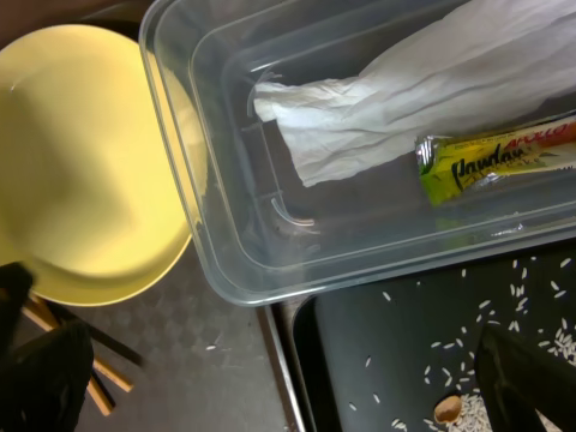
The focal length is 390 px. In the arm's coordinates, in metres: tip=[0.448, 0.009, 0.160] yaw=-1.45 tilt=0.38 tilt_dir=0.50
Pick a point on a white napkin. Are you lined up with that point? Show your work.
White napkin: at (510, 53)
Where the gripper would land: (302, 288)
Gap right in the image: about 0.106 m
Gap up in the image: about 0.115 m
Image right, in the arm's axes = (cos(yaw), sin(yaw)) = (cos(-1.45), sin(-1.45)) = (0.121, -0.993)
Image up, in the arm's axes = (-sin(yaw), cos(yaw)) = (0.993, 0.121)
Move = gap right * image right + gap up * image up = 0.106 * (0.121, -0.993) + 0.115 * (0.993, 0.121) = (0.127, -0.091) m
New position = tip + move = (0.448, 0.009) + (0.127, -0.091) = (0.575, -0.082) m
Length of the move = sqrt(0.127^2 + (-0.091)^2) = 0.156 m
Lined up (within 0.02 m)? 0.156 >= 0.02, so no
